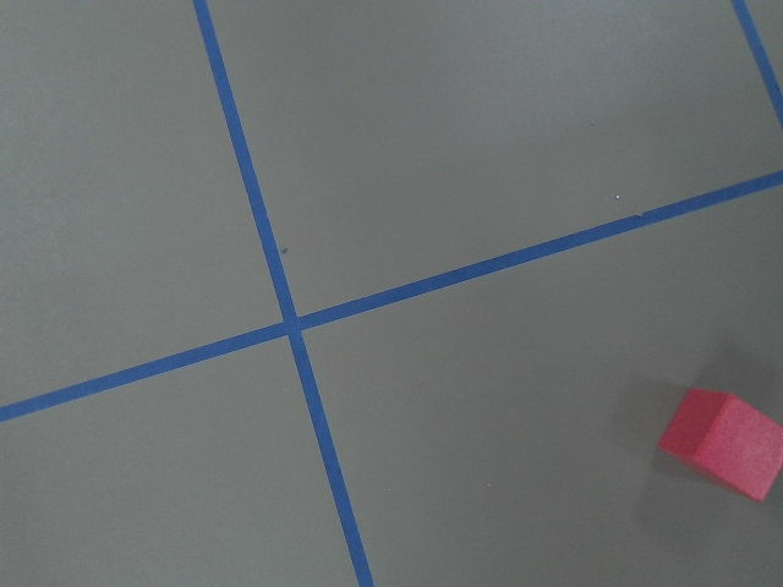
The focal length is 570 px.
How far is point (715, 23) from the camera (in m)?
0.437
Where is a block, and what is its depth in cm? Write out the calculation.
Location: (722, 437)
Opposite edges: (708, 476), (749, 405)
Apparent span = √((749 − 708)² + (476 − 405)²) = 82 px
Physical span ≈ 5.2 cm
Depth = focal length × physical span ÷ apparent span = 570 × 5.2 ÷ 82 = 36.1 cm
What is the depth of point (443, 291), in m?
0.413
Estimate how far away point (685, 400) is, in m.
0.401
